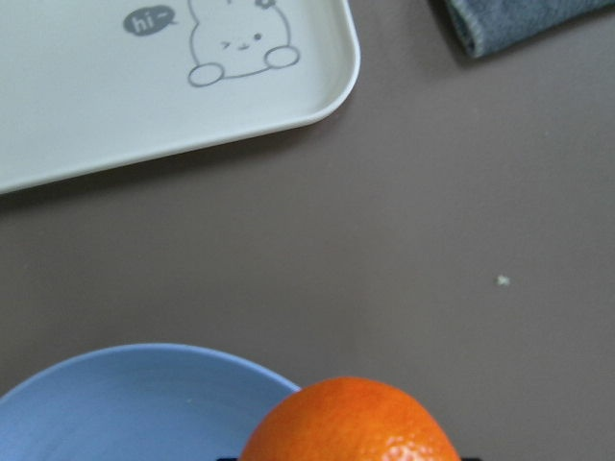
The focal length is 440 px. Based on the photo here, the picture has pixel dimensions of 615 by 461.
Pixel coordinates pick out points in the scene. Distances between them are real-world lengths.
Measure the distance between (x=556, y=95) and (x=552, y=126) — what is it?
16mm

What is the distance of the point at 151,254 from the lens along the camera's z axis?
0.223 meters

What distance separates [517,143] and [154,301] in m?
0.196

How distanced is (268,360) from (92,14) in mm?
204

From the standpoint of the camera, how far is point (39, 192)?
0.751 ft

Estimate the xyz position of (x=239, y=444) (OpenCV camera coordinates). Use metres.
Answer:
(-0.032, 0.099, 0.205)

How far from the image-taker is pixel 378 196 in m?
0.220

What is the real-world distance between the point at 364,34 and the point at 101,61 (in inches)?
5.43

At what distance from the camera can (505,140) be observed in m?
0.220

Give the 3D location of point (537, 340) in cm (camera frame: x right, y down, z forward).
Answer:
(10.8, 5.3, 20.9)

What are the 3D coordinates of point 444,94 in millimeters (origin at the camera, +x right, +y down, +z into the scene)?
(68, -68, 224)

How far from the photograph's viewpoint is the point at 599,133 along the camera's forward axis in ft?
0.719

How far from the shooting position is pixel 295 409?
0.125 meters

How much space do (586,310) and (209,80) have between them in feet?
0.711

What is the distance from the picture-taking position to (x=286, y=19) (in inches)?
9.00

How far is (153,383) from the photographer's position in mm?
204

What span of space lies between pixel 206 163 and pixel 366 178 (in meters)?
0.082

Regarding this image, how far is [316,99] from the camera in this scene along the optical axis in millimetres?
223
